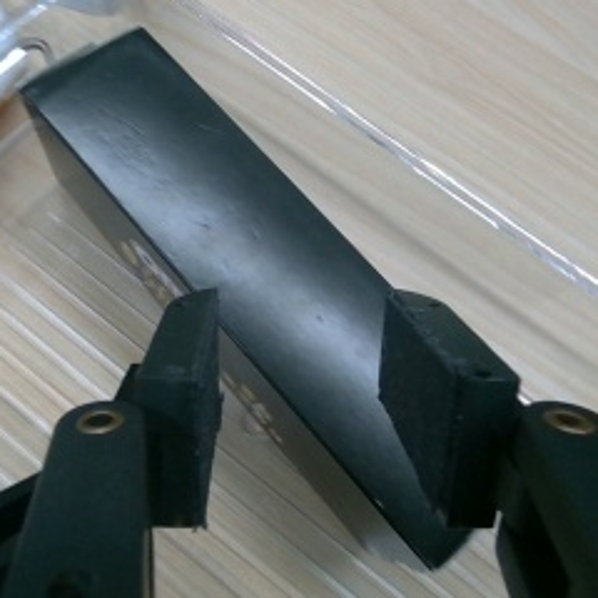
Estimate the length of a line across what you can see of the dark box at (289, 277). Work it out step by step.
Actual size ≈ 4.6 cm
Opposite edges: (224, 332), (339, 237)
Apparent size = √((339 - 224)² + (332 - 237)²) = 149 px
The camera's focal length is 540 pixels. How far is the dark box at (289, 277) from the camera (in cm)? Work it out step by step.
Distance = focal length · actual size / apparent size = 540 · 4.6 / 149 = 16.7 cm
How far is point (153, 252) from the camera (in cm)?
16.4
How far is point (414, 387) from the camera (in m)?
0.087
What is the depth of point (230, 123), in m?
0.175
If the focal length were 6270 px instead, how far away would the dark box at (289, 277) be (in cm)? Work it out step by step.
Distance = focal length · actual size / apparent size = 6270 · 4.6 / 149 = 193.6 cm
